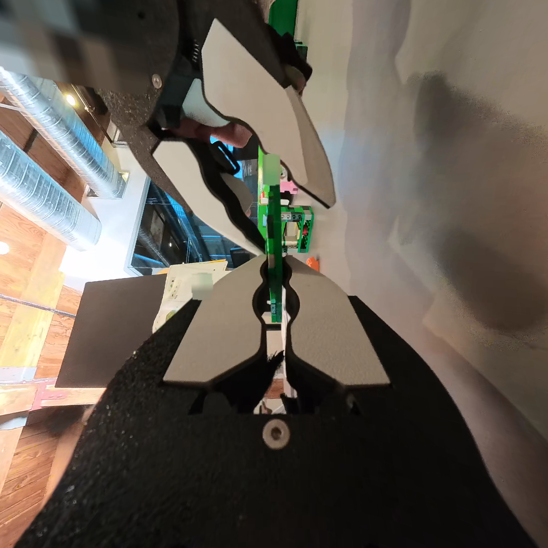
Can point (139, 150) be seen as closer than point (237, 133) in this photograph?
Yes

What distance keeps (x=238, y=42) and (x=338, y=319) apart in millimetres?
120

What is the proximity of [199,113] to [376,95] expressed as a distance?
0.118 metres

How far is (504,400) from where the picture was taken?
0.240 feet

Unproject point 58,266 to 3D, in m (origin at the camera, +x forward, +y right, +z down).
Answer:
(2.749, -2.578, -0.090)

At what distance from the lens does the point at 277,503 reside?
0.133 feet

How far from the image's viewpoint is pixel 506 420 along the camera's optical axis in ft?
0.238

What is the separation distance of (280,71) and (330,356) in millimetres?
114

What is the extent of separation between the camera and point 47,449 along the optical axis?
9.478 ft

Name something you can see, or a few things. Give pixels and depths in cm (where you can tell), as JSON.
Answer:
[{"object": "flat green lego panel", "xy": [274, 237], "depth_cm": 10.1}, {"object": "instruction booklet", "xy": [189, 284]}, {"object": "white table", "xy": [415, 207], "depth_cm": 11.6}, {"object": "pink brick", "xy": [289, 187]}]

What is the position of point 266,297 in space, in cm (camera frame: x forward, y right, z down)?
(10.4, -0.4, 1.1)

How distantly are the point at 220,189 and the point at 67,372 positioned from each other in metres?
0.737

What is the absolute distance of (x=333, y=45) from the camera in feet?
0.805

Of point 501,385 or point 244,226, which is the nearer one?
point 501,385

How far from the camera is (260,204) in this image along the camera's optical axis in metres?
0.535

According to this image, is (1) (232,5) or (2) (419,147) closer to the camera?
(1) (232,5)

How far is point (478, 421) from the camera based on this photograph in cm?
8.2

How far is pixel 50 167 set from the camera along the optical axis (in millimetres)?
2929
